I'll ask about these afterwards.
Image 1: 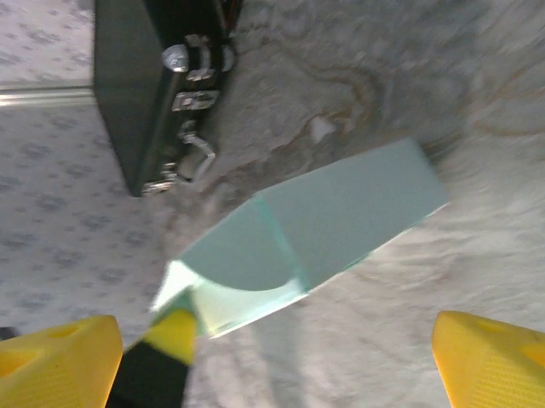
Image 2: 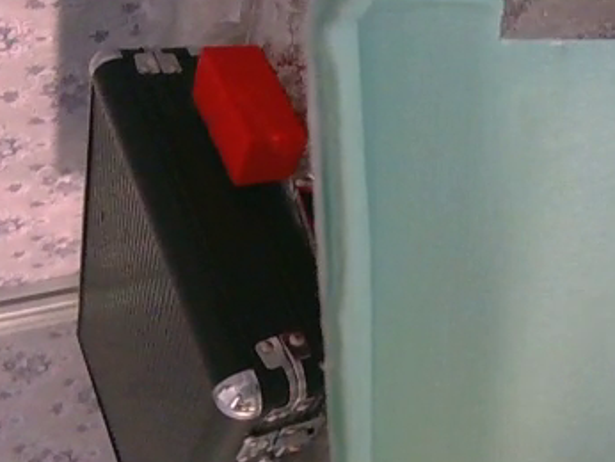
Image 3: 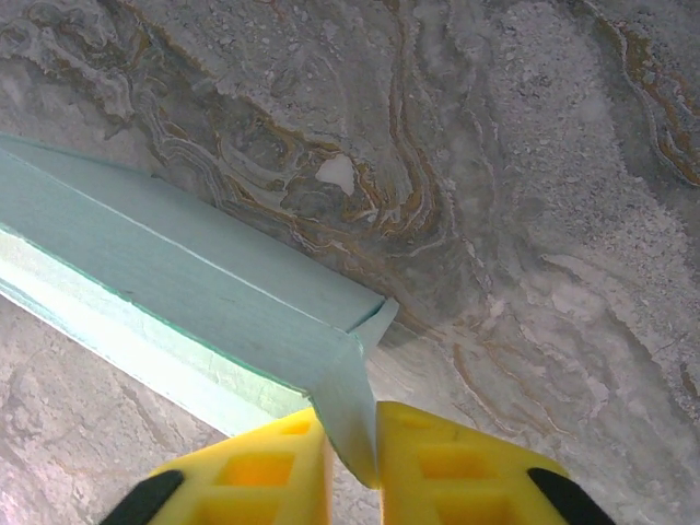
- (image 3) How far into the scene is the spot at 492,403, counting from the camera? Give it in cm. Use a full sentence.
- The distance between the lens and the spot at 492,403 is 21.0 centimeters.
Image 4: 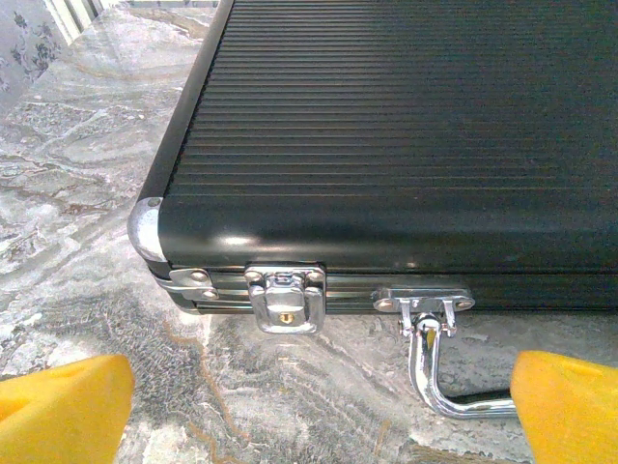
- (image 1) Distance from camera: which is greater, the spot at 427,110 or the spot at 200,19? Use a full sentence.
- Comparing how far the spot at 427,110 and the spot at 200,19 are from the camera, the farther is the spot at 200,19.
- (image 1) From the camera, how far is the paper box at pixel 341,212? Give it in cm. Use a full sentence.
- The camera's distance to the paper box at pixel 341,212 comes out to 14.0 centimeters.
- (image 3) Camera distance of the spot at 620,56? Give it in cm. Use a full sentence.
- Measured from the camera, the spot at 620,56 is 20.2 centimeters away.
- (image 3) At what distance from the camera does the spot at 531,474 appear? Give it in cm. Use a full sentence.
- By my estimate, the spot at 531,474 is 6.2 centimeters from the camera.
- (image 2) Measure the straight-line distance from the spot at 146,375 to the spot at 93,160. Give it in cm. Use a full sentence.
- The segment joining the spot at 146,375 and the spot at 93,160 has a length of 12.3 centimeters.
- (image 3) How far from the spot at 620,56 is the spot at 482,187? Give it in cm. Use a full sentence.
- The distance of the spot at 482,187 from the spot at 620,56 is about 8.9 centimeters.
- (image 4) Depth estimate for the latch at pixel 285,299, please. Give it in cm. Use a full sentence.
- In camera coordinates, the latch at pixel 285,299 has a depth of 13.2 centimeters.
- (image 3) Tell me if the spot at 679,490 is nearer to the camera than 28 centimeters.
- yes
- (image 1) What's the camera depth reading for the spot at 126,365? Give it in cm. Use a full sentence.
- From where the picture was taken, the spot at 126,365 is about 19.2 centimeters away.
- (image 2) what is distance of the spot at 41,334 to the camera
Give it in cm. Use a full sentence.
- The camera sees the spot at 41,334 at a depth of 80.3 centimeters.
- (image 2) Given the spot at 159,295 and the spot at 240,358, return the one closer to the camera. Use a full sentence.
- Between the spot at 159,295 and the spot at 240,358, the one closer to the camera is the spot at 240,358.
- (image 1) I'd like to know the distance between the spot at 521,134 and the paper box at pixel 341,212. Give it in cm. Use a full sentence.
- The 3D distance between the spot at 521,134 and the paper box at pixel 341,212 comes to 8.9 centimeters.
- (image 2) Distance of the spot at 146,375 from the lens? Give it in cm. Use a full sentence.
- Looking through the camera, the spot at 146,375 is about 38.2 centimeters away.
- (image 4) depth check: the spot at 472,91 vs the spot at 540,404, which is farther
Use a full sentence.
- Between the spot at 472,91 and the spot at 540,404, the one lying at greater depth is the spot at 472,91.
